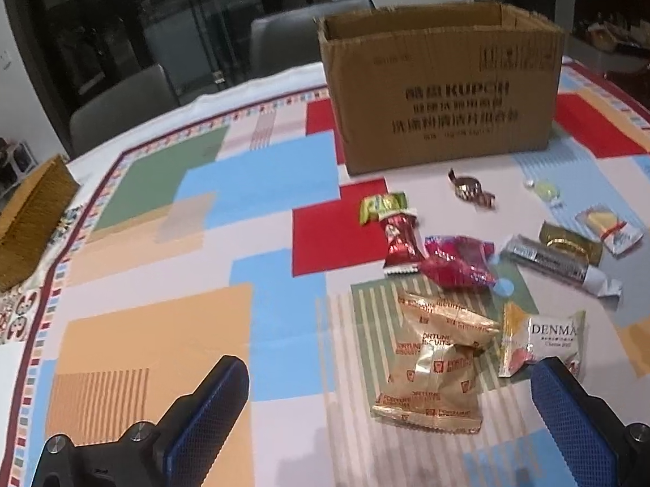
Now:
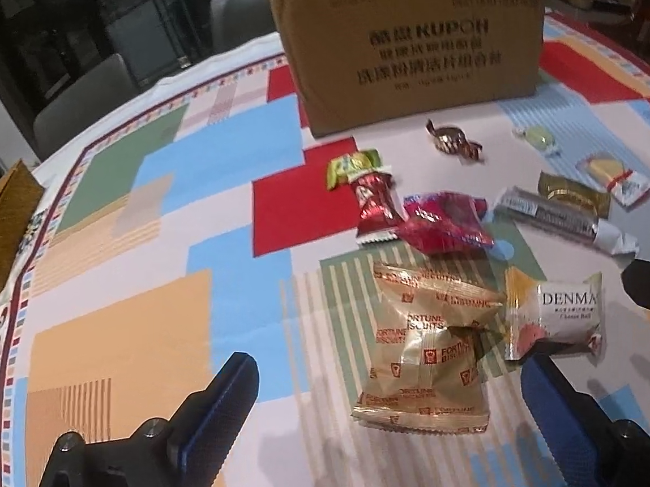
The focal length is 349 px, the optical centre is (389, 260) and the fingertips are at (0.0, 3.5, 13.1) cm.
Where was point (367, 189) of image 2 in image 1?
[395, 228]
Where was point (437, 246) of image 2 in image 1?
[450, 281]
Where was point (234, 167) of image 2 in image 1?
[275, 194]
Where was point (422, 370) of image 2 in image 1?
[431, 377]
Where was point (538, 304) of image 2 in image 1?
[528, 333]
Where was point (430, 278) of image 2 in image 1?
[442, 306]
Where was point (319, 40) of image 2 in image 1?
[362, 92]
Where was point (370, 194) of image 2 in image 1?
[397, 232]
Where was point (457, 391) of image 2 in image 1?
[458, 397]
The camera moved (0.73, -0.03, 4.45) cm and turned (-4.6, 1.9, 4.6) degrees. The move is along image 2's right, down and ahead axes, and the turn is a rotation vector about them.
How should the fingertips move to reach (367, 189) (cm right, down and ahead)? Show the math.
Same point in image 1: (395, 228)
Lens distortion: small
Without the rotation = (395, 228) rotated by (4.6, -1.9, -4.6) degrees = (380, 200)
Shift in x = 380 - 367 = 13 px
Pixels from centre = 380 - 389 = -9 px
Depth = (focal length * move right - pixels from centre * move ahead) / shift = (349 * 0.73 - (-9) * 4.45) / 13 = (254.77 - (-40.05)) / 13 = 294.82 / 13 = 22.7 cm
Right of the camera = (x - centre x) * depth / focal length = (367 - 389) * 22.7 / 349 = -1.4 cm
Down from the camera = (y - centre y) * depth / focal length = (189 - 260) * 22.7 / 349 = -4.6 cm
Offset = (right, down, depth) - fingertips = (-1.4, -4.6, 22.7) - (0.0, 3.5, 13.1) = (-1.4, -8.1, 9.6) cm
Between the fingers? no
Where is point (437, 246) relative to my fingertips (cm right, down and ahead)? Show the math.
Same point in image 1: (450, 281)
Lens distortion: small
Without the rotation = (450, 281) rotated by (4.6, -1.9, -4.6) degrees = (438, 248)
Shift in y = 248 - 246 = 2 px, too small to triangulate
Depth by eye ~ 19.7 cm
Right of the camera = (x - centre x) * depth / focal length = (437 - 389) * 19.7 / 349 = 2.7 cm
Down from the camera = (y - centre y) * depth / focal length = (246 - 260) * 19.7 / 349 = -0.8 cm
Offset = (right, down, depth) - fingertips = (2.7, -0.8, 19.7) - (0.0, 3.5, 13.1) = (2.7, -4.3, 6.6) cm
Between the fingers? no
